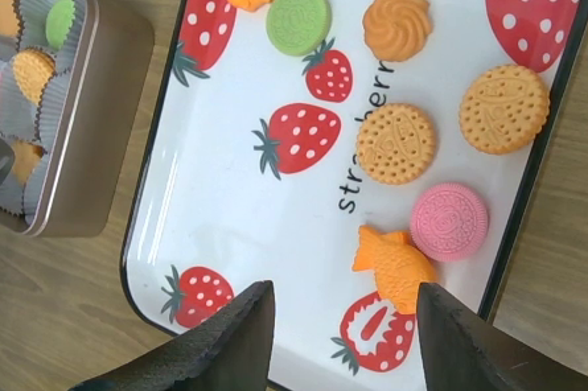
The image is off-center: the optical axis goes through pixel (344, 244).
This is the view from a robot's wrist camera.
What is the camera-relative position of the orange swirl, in centimeters, with the axes x right, y down, z forward?
Answer: (3.0, -12.7, 29.7)
